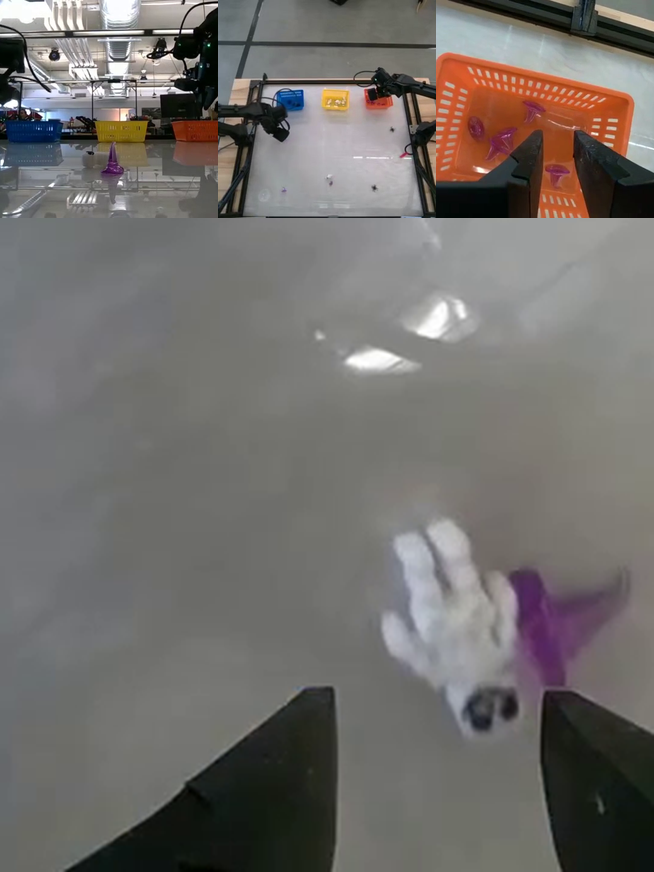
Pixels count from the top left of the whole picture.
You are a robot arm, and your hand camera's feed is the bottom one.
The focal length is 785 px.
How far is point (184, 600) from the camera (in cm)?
11.6
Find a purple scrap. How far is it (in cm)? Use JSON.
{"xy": [561, 619], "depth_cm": 12.9}
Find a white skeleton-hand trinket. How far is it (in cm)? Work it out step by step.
Position in the image: (454, 629)
Edges: (396, 558), (518, 692)
Apparent span = √((518 − 396)² + (692 − 558)²) = 181 px
True span ≈ 2.8 cm
Depth = focal length × true span / apparent span = 785 × 2.8 / 181 = 12.1 cm
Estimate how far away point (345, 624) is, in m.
0.123
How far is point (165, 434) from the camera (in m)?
0.107
